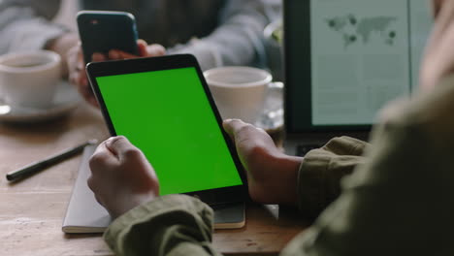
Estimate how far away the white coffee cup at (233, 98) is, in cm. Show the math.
Edges: (204, 78), (272, 78)
Actual span ≈ 8.8 cm
Span in pixels = 272 - 204 = 68 px
Focal length ≈ 1130 px
Depth = focal length * actual span / span in pixels = 1130 * 8.8 / 68 = 146.2 cm
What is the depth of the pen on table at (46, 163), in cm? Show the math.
Edges: (6, 179), (97, 143)
Actual span ≈ 12.2 cm
Span in pixels = sqrt((97 - 6)^2 + (179 - 143)^2) = 98 px
Depth = focal length * actual span / span in pixels = 1130 * 12.2 / 98 = 140.7 cm
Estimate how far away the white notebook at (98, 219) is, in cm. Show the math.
Edges: (67, 204), (245, 205)
Actual span ≈ 19.9 cm
Span in pixels = sqrt((245 - 67)^2 + (205 - 204)^2) = 178 px
Depth = focal length * actual span / span in pixels = 1130 * 19.9 / 178 = 126.3 cm
